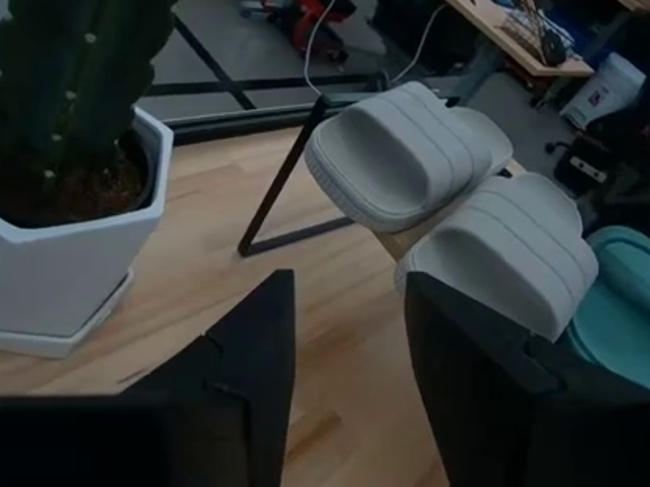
Aligning the TCP with the white pot at <36, 222> requires a shift to the left.
The camera's distance to the white pot at <36, 222> comes out to 10.7 inches.
